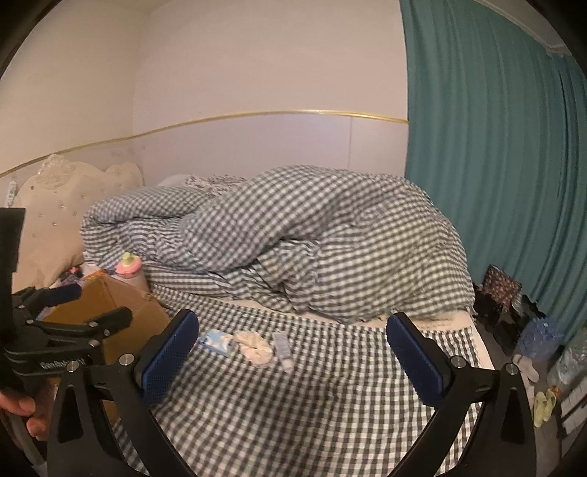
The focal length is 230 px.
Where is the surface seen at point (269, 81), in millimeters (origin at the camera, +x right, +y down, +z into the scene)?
(-146, -994, 1097)

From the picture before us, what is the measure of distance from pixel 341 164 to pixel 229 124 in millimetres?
746

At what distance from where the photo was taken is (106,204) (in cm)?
58.8

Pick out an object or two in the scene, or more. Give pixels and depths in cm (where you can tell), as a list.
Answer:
- teal curtain [495,165]
- tissue packet [217,340]: 44.7 cm
- box [120,301]

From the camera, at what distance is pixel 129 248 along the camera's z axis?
0.640 m

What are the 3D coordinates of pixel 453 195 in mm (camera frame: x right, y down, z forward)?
(1006, -326, 1152)

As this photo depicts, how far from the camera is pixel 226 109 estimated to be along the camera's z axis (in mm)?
1221

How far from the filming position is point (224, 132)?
4.222 ft

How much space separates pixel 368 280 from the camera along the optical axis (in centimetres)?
46.6

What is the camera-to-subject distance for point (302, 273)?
495mm

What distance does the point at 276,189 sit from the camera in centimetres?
50.2

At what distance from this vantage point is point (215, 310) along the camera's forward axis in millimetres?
560

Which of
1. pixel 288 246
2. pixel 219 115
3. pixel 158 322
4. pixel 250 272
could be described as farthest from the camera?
pixel 219 115

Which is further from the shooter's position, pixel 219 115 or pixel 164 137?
pixel 164 137

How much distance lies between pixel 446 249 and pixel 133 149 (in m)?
2.198

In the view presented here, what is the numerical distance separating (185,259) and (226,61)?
4.442 ft

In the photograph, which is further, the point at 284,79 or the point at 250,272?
the point at 284,79

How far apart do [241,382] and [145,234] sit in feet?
1.789
